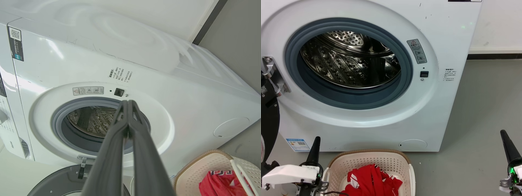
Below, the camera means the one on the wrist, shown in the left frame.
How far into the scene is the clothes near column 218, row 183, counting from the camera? about 16.8 in
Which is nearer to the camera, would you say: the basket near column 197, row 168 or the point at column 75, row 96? the point at column 75, row 96
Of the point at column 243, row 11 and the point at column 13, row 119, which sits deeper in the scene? the point at column 243, row 11
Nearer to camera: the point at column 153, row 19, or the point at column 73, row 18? the point at column 73, row 18
